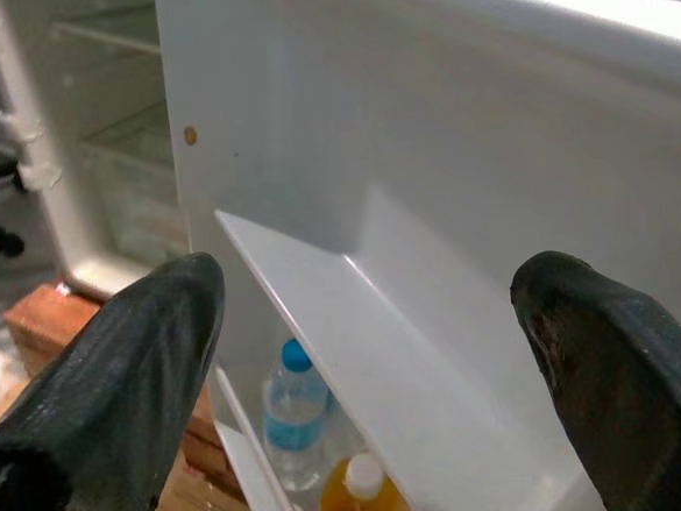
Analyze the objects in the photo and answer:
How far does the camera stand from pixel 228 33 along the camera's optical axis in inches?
12.52

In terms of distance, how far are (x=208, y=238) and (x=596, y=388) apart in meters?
0.379

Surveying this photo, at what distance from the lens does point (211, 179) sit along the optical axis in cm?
38.4

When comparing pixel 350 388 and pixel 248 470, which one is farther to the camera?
pixel 248 470

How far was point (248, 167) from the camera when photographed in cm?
38.2

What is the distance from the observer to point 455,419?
0.866ft

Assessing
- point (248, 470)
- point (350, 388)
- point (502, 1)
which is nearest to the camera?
point (502, 1)

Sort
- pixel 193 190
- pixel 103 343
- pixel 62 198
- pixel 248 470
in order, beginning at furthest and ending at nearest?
1. pixel 62 198
2. pixel 248 470
3. pixel 193 190
4. pixel 103 343

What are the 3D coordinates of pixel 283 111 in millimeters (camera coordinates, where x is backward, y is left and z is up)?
(-353, 44, 110)

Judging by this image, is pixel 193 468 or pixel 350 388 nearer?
pixel 350 388

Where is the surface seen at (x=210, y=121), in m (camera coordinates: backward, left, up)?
(-0.356, 0.100, 0.103)

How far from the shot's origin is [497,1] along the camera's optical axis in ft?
0.457

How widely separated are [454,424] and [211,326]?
0.683 feet

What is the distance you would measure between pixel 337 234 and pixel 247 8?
0.169 m

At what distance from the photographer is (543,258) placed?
0.096 metres

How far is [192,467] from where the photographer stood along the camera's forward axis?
0.809 meters

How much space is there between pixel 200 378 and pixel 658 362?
0.075m

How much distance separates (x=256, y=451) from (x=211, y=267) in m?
0.448

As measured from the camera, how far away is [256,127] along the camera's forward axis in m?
0.364

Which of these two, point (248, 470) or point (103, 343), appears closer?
point (103, 343)

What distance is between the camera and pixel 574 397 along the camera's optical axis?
0.082m

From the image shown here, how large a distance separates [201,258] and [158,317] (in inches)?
0.99

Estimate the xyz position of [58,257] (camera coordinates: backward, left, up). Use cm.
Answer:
(-78.3, 47.7, -0.4)
